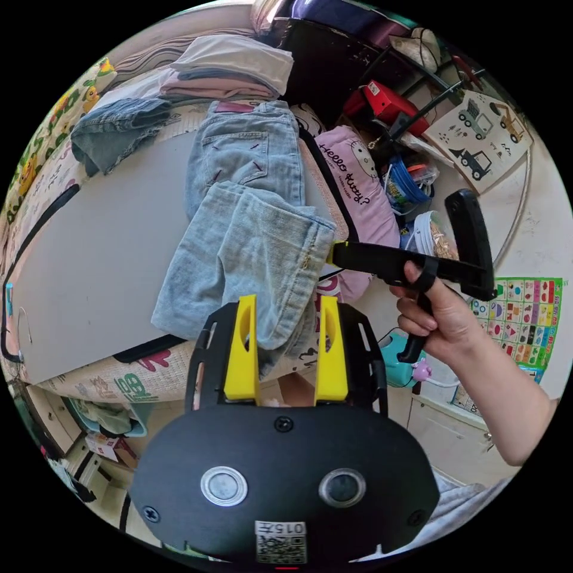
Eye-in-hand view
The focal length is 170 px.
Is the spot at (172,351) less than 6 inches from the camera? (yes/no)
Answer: No
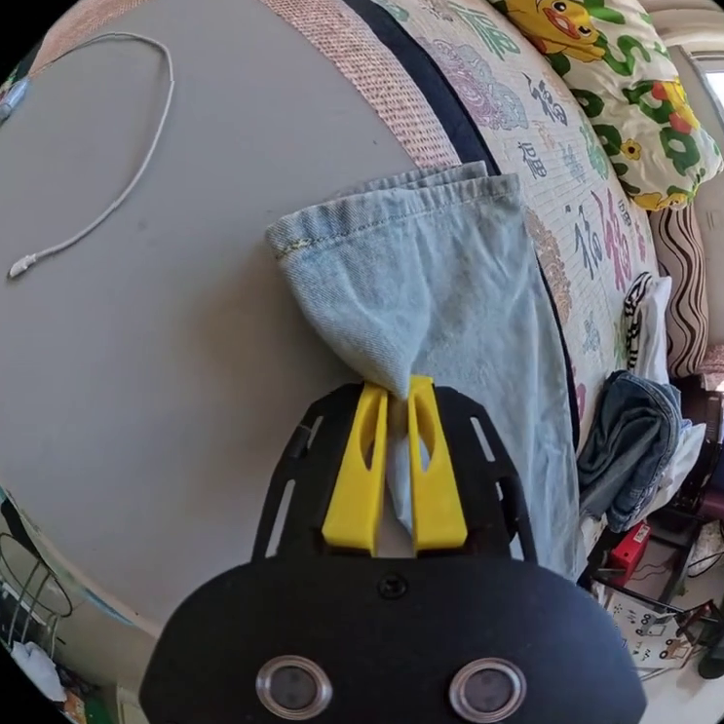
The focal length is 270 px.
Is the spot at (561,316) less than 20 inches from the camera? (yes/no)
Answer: Yes
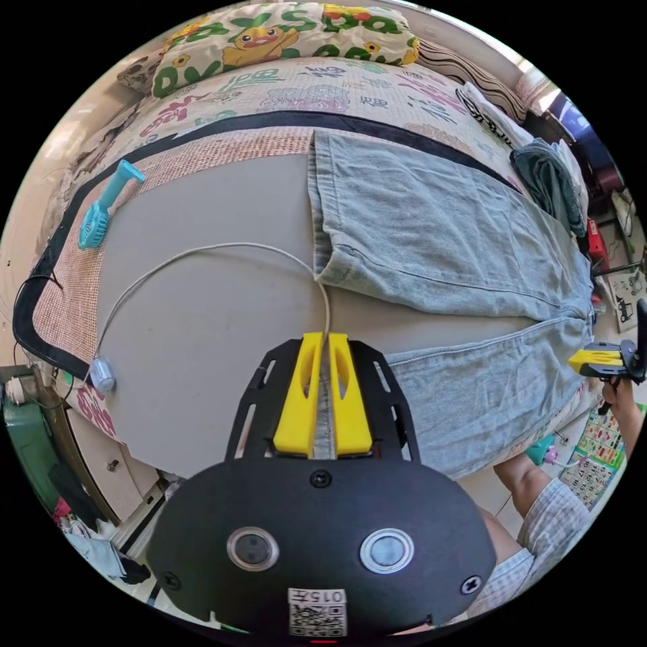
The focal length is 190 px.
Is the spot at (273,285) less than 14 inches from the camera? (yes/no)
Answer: Yes
